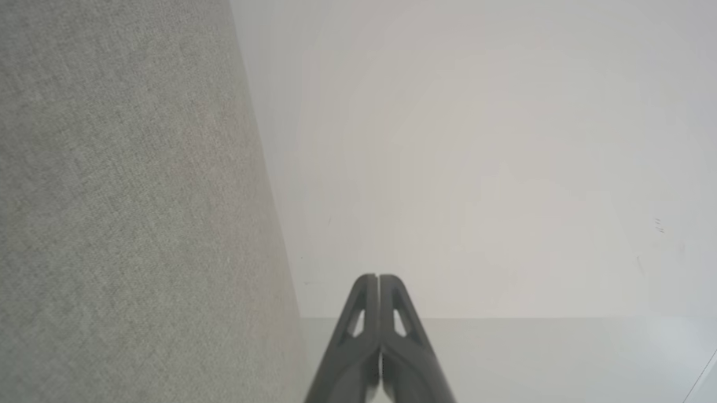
Compute the depth of point (155, 186) in camera coordinates. -> 20.9 centimetres
Compute the depth of point (68, 233) in camera coordinates. -> 15.7 centimetres
Compute the depth of point (89, 167) in camera coordinates. -> 16.9 centimetres
Compute the depth of point (107, 44) in camera coordinates. -> 18.4 centimetres
Compute the depth of point (2, 295) in camera coordinates. -> 13.2 centimetres
Compute the depth of point (166, 389) in camera coordinates. -> 20.8 centimetres
From where this photo was taken, how far away is point (27, 166)? -> 14.3 centimetres
how far point (107, 44) from point (2, 295) -> 11.6 centimetres
